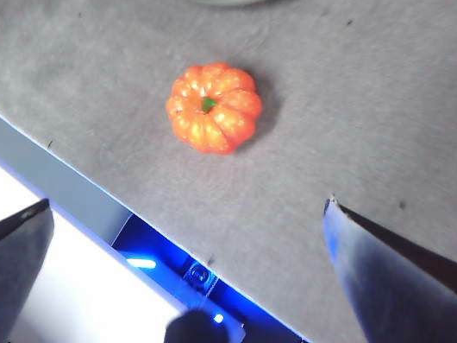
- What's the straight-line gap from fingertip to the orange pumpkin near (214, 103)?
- From the end effector fingertips to the orange pumpkin near (214, 103) it is 7.9 in.
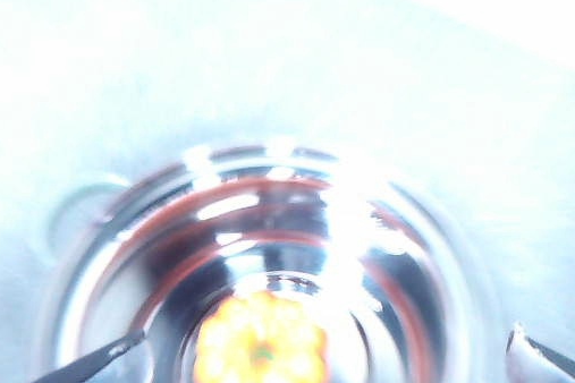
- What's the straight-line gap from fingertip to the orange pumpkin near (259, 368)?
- From the end effector fingertips to the orange pumpkin near (259, 368) it is 6.0 in.
